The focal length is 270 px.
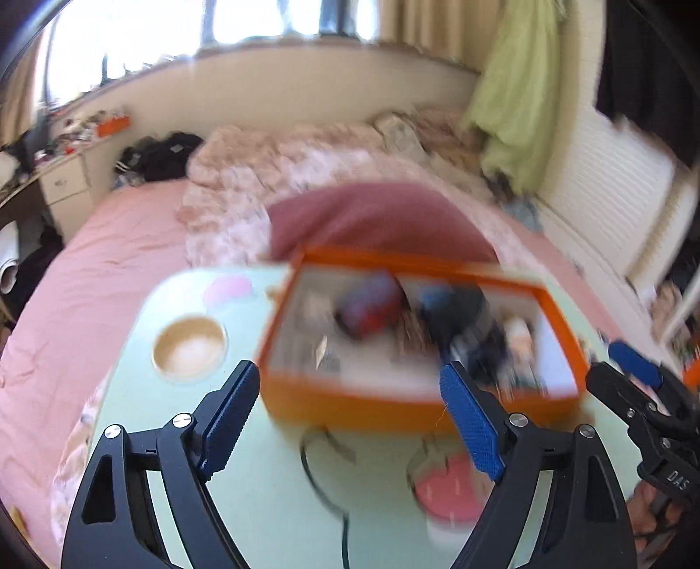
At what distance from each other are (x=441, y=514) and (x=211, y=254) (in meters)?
0.461

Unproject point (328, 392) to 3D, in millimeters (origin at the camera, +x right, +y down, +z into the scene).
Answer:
(-9, 49, 128)

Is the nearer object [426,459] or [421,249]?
[426,459]

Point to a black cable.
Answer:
(305, 459)

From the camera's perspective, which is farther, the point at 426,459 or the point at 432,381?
the point at 432,381

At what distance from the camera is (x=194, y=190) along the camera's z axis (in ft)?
2.353

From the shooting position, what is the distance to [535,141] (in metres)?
0.682

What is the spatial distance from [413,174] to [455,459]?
833 mm

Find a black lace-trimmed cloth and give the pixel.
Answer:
(463, 315)

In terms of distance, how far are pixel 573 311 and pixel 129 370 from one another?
541mm

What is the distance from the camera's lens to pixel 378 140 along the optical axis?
102.1cm

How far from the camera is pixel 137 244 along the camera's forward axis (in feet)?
1.924

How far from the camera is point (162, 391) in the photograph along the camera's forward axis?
6.65 inches

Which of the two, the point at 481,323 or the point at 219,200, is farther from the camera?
the point at 219,200

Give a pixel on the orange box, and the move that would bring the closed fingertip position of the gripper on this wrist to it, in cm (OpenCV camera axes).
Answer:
(393, 404), offset (2.4, 2.2, -0.1)

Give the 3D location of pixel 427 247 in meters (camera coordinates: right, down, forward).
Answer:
(0.104, -0.061, 0.337)

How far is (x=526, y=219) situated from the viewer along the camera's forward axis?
2.890 ft

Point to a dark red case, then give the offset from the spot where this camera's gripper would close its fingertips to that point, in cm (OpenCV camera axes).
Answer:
(372, 313), offset (1.8, -2.0, 6.6)

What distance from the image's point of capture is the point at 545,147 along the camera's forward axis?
709 millimetres

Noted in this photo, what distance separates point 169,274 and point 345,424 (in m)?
0.546

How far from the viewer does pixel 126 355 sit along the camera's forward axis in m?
0.186
